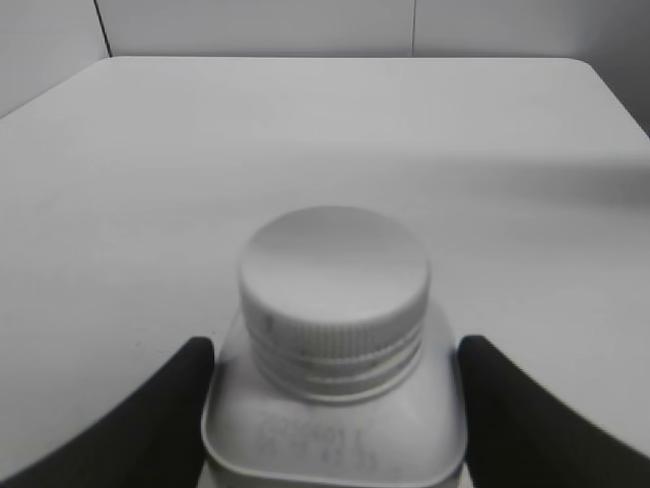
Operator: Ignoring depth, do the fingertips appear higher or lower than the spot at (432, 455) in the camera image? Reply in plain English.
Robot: In the camera image, the fingertips appear higher than the spot at (432, 455).
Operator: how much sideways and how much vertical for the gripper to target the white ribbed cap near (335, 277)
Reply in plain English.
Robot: Needs 0.1 cm to the left and 3.4 cm up to point at the white ribbed cap near (335, 277).
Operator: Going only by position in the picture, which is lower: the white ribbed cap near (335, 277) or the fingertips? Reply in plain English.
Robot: The fingertips are lower in the picture.
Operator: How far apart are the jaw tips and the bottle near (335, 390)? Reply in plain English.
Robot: roughly 2.9 cm
